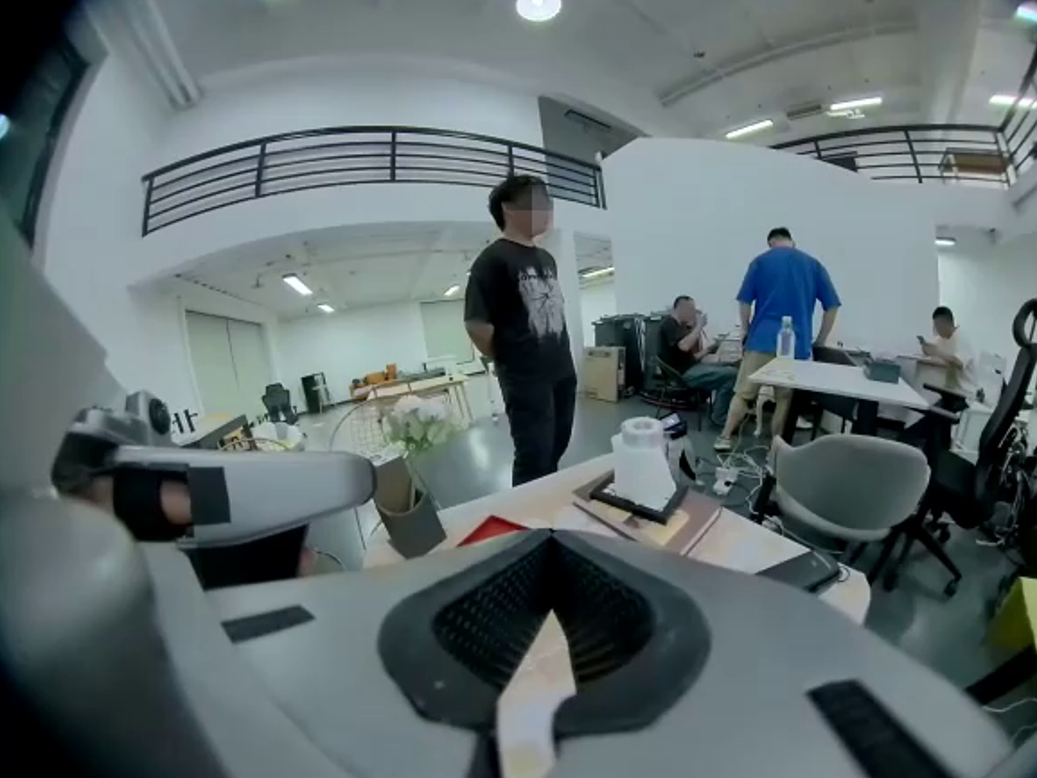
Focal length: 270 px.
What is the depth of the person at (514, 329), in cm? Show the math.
Physical size ≈ 38.9 cm
Edge pixels: (469, 336), (565, 322)
Apparent size = √((565 - 469)² + (336 - 322)²) = 97 px
Distance from the camera = focal length × physical size / apparent size = 270 × 38.9 / 97 = 108.3 cm
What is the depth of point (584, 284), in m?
5.148
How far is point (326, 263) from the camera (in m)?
2.730
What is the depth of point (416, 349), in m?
5.025
